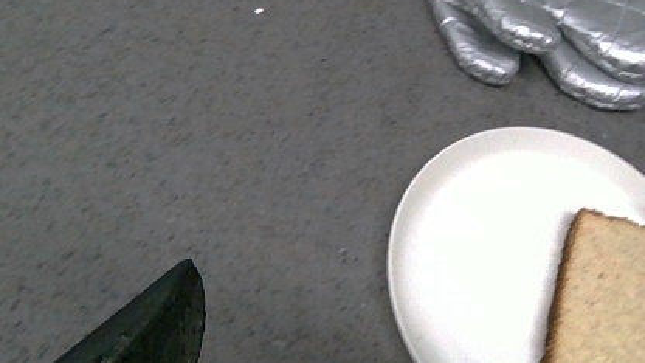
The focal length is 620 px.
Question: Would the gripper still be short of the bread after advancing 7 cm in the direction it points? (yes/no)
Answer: yes

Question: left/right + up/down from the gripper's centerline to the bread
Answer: right: 11.4 cm and down: 17.1 cm

